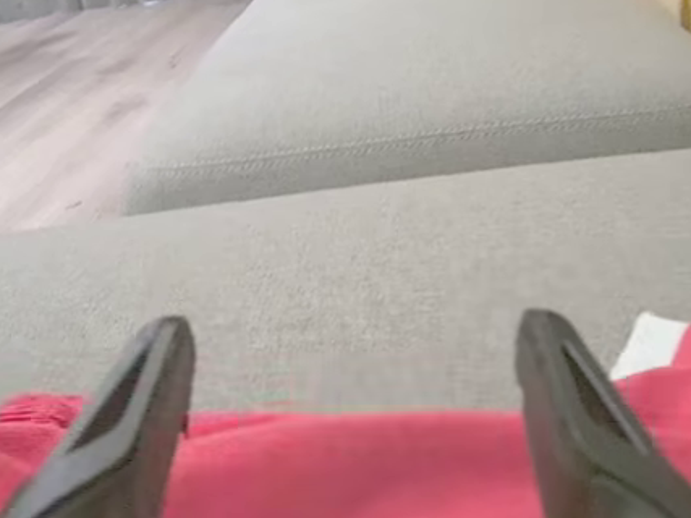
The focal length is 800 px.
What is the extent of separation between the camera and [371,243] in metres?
0.38

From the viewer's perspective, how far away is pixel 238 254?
15.51 inches

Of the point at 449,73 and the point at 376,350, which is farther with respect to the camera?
the point at 449,73

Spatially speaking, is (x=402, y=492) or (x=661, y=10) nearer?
(x=402, y=492)

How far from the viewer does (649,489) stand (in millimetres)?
77

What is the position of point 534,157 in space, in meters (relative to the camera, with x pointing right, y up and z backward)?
(0.153, 0.082, -0.648)

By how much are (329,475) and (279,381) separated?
0.364ft

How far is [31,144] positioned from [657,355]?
2.00 meters

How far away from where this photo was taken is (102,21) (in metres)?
3.53

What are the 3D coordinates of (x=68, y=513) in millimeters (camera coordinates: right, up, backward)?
(-27, -25, -78)

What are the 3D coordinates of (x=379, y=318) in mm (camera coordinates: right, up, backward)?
(13, -24, -318)

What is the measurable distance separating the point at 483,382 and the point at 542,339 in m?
0.18

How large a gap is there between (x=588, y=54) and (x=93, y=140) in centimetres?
152.3

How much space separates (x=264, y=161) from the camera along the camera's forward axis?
2.200ft

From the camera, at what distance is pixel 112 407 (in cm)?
9.3

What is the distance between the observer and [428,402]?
269mm

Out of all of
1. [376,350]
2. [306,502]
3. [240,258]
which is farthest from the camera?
[240,258]

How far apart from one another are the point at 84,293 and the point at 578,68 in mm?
479

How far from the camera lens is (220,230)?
0.43 metres

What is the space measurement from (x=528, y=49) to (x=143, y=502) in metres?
0.70

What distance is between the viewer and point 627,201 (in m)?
0.39

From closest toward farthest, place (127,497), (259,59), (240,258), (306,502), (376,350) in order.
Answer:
(127,497) → (306,502) → (376,350) → (240,258) → (259,59)
